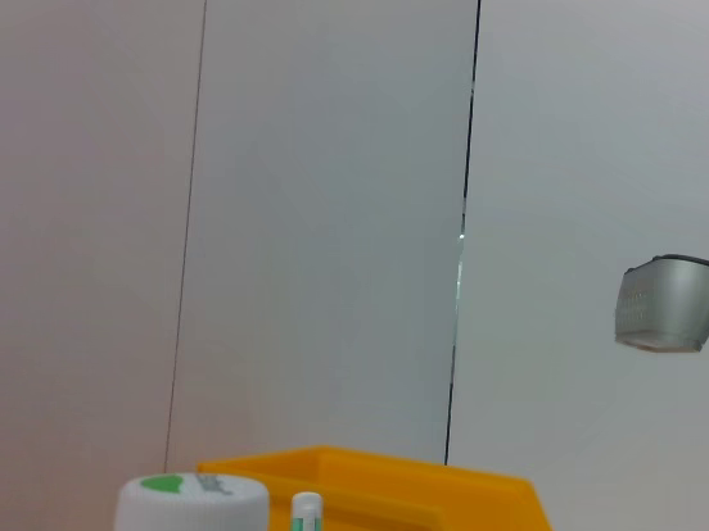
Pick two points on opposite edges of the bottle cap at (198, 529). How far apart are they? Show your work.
Real span ~ 3.0 cm
Edges: (114, 528), (266, 530)
Span in pixels = sqrt((266 - 114)**2 + (530 - 528)**2) = 152 px
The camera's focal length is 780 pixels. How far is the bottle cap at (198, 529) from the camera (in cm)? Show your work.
Distance from the camera = focal length * real span / span in pixels = 780 * 3.0 / 152 = 15.4 cm
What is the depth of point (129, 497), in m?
0.158
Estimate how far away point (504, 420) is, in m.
0.863
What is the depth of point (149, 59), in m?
0.545
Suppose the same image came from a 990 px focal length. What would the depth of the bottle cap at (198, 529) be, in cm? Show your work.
Distance from the camera = focal length * real span / span in pixels = 990 * 3.0 / 152 = 19.5 cm
